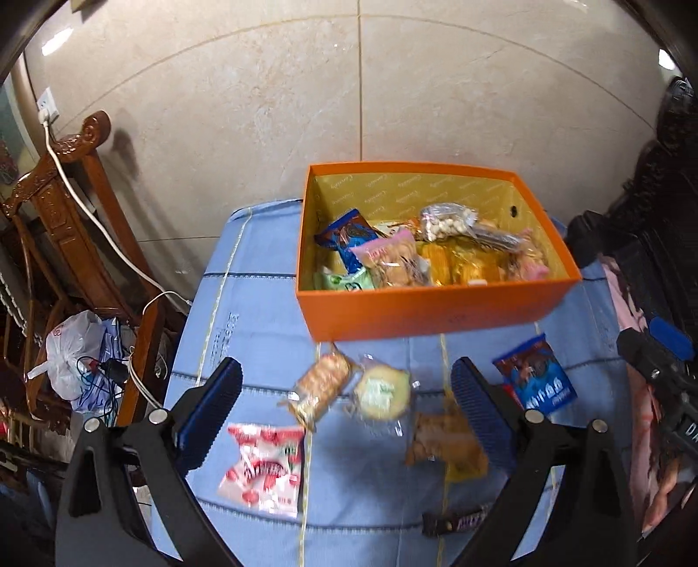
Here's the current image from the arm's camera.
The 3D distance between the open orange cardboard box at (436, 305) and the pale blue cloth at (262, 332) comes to 22.0 cm.
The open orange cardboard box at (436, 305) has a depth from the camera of 25.9 cm.
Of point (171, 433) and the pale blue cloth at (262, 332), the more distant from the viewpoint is the pale blue cloth at (262, 332).
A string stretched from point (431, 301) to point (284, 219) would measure 30.5 cm.
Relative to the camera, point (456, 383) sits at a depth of 10.6 cm.
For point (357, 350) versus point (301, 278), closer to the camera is point (301, 278).
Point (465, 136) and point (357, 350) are 33.7 cm apart.
